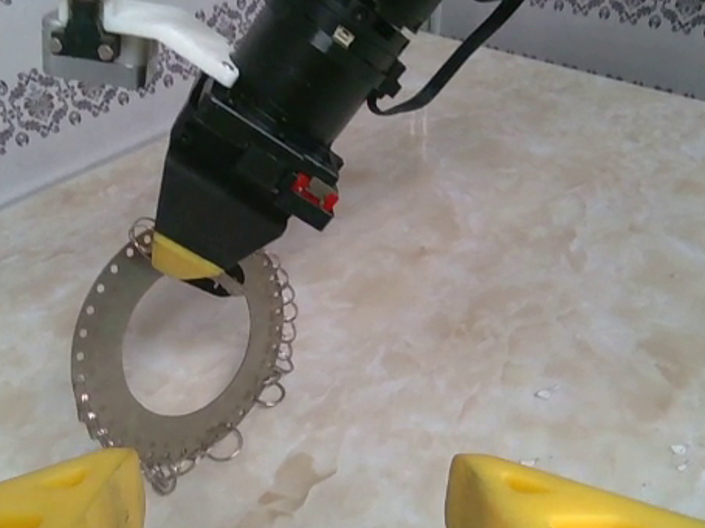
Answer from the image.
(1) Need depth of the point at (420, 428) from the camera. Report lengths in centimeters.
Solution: I'd estimate 36.4cm.
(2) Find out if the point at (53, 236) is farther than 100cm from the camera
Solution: no
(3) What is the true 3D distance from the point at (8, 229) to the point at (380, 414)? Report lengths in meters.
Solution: Somewhere around 0.399m.
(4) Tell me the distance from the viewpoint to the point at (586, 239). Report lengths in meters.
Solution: I'd estimate 0.495m.
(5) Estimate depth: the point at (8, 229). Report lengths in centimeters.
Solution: Looks like 54.2cm.
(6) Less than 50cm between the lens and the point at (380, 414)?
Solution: yes
